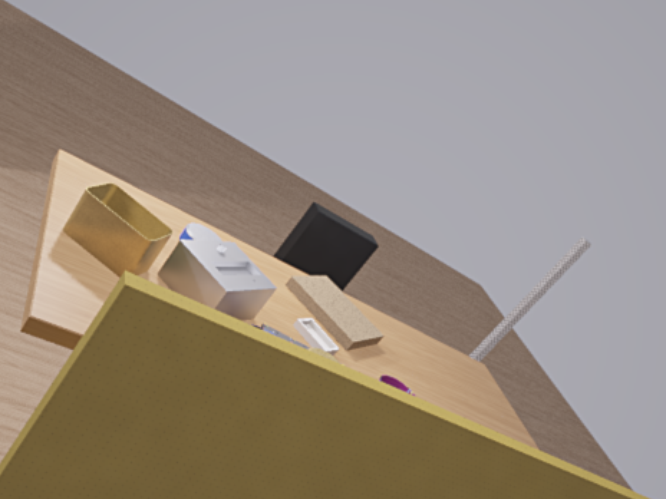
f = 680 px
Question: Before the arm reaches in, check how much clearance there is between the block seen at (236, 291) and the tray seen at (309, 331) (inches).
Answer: 4.2 inches

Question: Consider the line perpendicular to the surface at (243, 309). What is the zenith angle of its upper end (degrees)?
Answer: 90°

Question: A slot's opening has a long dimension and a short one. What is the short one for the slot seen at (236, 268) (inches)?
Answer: 1.3 inches

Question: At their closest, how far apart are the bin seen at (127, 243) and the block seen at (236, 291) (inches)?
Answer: 0.6 inches

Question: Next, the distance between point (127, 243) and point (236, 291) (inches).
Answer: 7.3 inches

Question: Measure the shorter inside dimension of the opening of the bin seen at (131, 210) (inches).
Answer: 3.4 inches

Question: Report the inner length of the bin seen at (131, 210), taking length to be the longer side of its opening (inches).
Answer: 5.1 inches

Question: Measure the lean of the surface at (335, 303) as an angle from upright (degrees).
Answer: 90°

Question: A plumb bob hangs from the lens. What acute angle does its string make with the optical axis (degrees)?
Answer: 73°

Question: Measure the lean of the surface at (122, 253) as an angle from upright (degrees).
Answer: 0°

